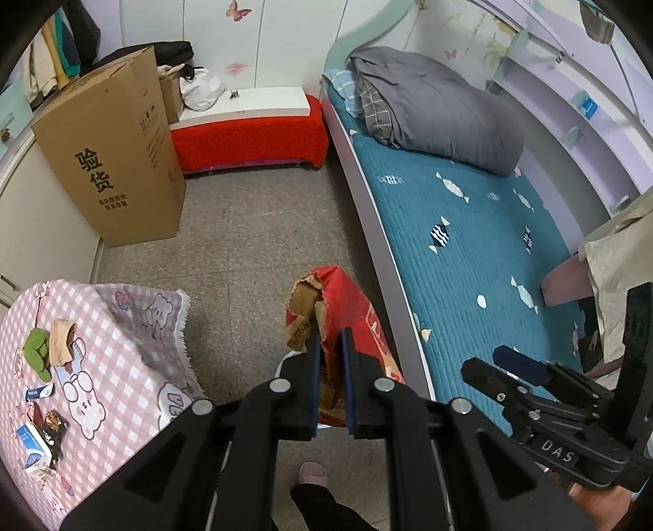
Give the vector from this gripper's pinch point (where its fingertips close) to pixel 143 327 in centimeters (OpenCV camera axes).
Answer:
(-32.0, 5.9, 20.9)

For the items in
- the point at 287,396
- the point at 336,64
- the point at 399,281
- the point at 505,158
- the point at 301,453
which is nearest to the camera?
the point at 287,396

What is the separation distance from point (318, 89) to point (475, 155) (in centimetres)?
94.3

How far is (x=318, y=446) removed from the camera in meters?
0.77

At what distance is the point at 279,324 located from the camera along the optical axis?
955mm

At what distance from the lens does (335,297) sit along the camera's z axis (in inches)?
4.79

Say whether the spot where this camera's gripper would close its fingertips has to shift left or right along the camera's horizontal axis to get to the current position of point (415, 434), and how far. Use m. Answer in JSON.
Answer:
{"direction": "right", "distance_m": 0.023}

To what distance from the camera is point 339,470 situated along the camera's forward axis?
735 millimetres

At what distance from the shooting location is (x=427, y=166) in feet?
2.94

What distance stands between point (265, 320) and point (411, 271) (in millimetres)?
587

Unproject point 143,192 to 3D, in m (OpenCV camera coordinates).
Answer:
(-0.728, -0.320, 0.755)

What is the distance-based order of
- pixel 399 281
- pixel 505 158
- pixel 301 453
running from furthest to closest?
pixel 505 158 → pixel 301 453 → pixel 399 281

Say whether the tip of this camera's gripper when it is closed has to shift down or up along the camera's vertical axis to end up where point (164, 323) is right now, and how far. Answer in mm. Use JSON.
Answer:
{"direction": "down", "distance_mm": 69}

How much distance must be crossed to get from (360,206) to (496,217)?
59.2 centimetres

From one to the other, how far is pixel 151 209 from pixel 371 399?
1.13 metres

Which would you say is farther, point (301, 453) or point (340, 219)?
point (340, 219)

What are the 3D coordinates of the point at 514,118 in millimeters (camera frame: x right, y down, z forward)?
(930, -776, 812)

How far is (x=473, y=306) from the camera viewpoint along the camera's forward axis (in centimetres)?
64.2

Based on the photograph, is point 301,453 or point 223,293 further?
point 223,293

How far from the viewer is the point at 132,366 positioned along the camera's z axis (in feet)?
0.66

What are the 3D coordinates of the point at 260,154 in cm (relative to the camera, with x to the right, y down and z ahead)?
(-34.8, -61.0, 115.3)

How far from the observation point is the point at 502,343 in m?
0.60

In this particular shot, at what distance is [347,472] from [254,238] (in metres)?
1.07

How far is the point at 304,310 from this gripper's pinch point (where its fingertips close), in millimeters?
20

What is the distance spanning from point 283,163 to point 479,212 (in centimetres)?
107.2

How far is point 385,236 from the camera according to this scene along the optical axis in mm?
729

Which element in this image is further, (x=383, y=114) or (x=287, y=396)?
(x=383, y=114)
